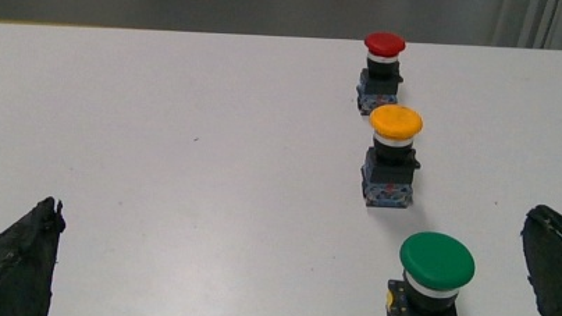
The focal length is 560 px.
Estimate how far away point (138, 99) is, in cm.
56.6
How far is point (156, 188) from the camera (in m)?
0.448
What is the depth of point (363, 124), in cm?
52.7
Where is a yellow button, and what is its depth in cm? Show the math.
Pixel: (397, 123)
Endpoints: (370, 122), (422, 122)
Size in the image = 422 − 370 = 52 px
Real size ≈ 3.7 cm
Distance = focal length × real size / size in the image = 560 × 3.7 / 52 = 39.8 cm
